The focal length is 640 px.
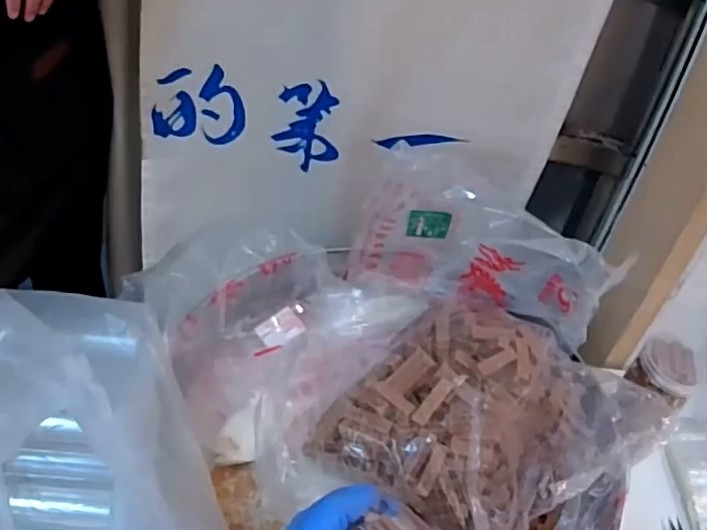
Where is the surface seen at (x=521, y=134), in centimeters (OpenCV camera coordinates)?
(20.0, -16.3, 74.4)

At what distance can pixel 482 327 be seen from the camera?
0.610 metres

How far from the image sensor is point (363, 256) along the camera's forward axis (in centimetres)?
69.3

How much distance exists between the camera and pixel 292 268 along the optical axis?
68.1 cm

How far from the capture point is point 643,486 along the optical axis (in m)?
0.623

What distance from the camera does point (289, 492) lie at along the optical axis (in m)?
0.554

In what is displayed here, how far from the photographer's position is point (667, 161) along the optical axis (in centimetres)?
71.2

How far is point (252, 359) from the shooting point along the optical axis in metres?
0.642

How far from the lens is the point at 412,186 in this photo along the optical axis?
2.018 ft

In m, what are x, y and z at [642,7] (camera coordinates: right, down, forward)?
(0.366, -0.353, 0.721)

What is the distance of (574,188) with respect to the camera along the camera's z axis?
0.847 metres

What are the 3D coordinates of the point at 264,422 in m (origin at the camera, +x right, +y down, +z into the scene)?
(-0.078, 0.136, 0.541)
